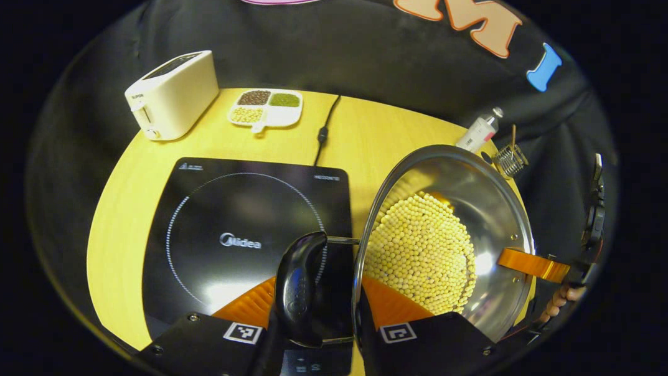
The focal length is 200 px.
Measured from the camera, the toaster located at <173, 94> is two hundred twenty millimetres away.
Measured from the camera, the induction cooktop located at <246, 238> is two hundred millimetres away.
Measured from the camera, the divided dish located at <266, 110> is three hundred seventy-two millimetres away.
Measured from the camera, the spot at pixel <254, 106> is three hundred seventy-five millimetres away.
Measured from the camera, the spot at pixel <289, 178> is two hundred sixty millimetres away.
Measured from the camera, the spot at pixel <348, 100> is four hundred sixty-nine millimetres away.
Relative to the camera, the spot at pixel <287, 259> sits at a depth of ninety-two millimetres.
The camera is separated from the spot at pixel <351, 249> by two hundred nineteen millimetres.
